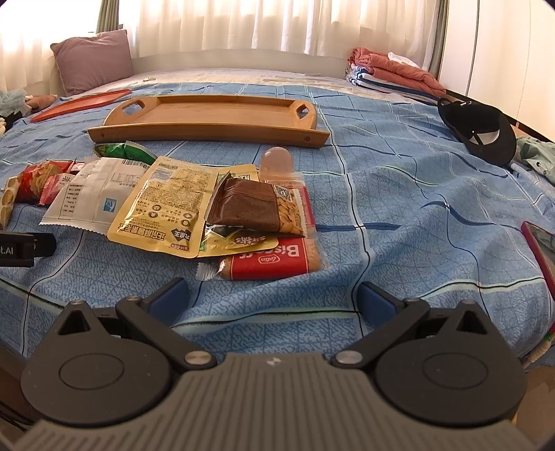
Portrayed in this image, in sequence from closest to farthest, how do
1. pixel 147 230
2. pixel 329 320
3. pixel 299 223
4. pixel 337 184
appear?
pixel 329 320, pixel 147 230, pixel 299 223, pixel 337 184

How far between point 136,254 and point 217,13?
5.960 feet

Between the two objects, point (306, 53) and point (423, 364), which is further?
point (306, 53)

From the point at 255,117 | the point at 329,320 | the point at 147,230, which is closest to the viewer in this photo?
the point at 329,320

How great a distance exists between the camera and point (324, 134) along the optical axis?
347 millimetres

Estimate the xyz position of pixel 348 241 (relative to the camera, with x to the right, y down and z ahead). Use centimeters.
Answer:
(5.5, 1.5, 18.9)

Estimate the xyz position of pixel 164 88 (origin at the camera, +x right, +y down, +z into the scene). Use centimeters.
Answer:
(-38.1, -45.7, 74.3)

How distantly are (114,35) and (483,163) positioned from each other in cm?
202.4

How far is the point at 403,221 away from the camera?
220 millimetres

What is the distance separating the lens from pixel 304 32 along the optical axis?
134.2cm

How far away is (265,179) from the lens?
0.244 metres

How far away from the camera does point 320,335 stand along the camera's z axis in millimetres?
123

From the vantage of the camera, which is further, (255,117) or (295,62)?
(295,62)

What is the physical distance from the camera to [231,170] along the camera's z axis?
26.4cm

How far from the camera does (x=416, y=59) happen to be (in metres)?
1.389

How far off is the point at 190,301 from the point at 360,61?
1.646 metres

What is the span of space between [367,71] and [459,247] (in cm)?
134.6

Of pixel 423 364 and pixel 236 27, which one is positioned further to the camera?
pixel 236 27

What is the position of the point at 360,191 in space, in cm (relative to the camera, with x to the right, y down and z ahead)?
(8.4, -3.0, 24.5)

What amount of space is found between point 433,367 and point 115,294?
0.163 metres

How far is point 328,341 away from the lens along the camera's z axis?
0.121 m

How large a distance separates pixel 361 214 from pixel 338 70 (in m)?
1.686

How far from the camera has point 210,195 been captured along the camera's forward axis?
217 millimetres
